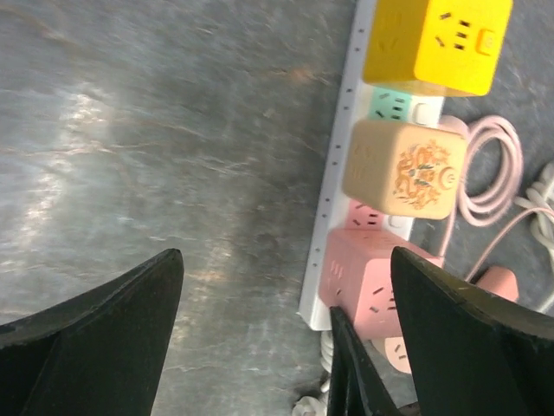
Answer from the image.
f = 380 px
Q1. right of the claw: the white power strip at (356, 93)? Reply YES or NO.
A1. YES

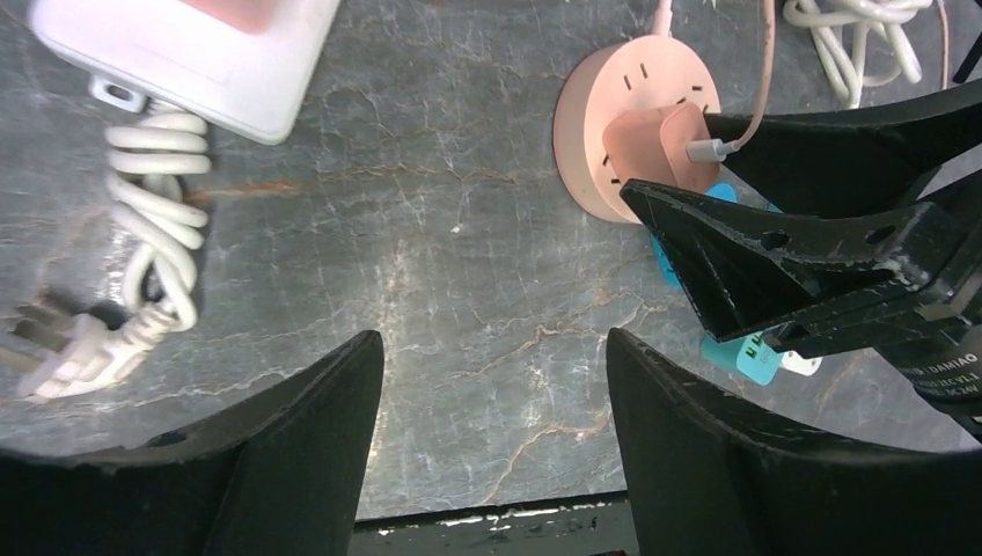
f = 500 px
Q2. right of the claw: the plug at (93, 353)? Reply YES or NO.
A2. NO

